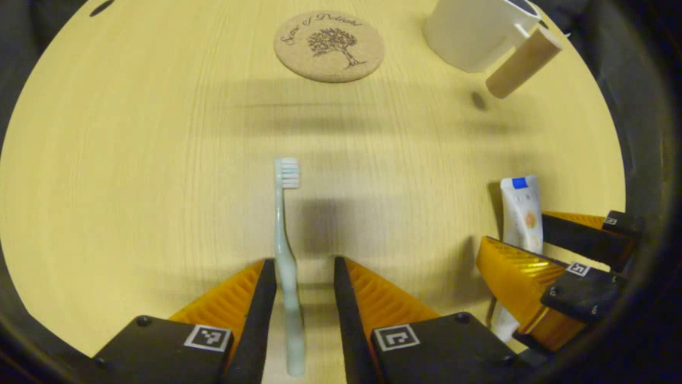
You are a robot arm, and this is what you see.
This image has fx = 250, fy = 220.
Input: Say how far the wooden desktop at (120, 151) is from the pale green toothbrush at (286, 265). (Unit: cm)
Output: about 17.4 centimetres
Input: Find the depth of the pale green toothbrush at (286, 265). (Unit: cm)
Output: about 15.4 centimetres
Input: Measure the cup at (474, 21) to the spot at (217, 157), straight line. (Unit: cm)
Output: about 23.9 centimetres
Input: Compare the spot at (374, 28) with the cup at (474, 21): which one is closer to the camera?
Output: the cup at (474, 21)
Input: Say the depth of the spot at (143, 181). (Unit: cm)
Output: about 14.5 centimetres
Input: Range to the wooden desktop at (120, 151), in cm?
Output: about 14.2 centimetres
Input: The spot at (373, 62) vs the spot at (264, 304): is the first one nearer the camera? True or false?
Output: false
Input: How long would a straight line from the spot at (374, 28) to the spot at (264, 304) be, in cm?
Output: about 26.1 centimetres
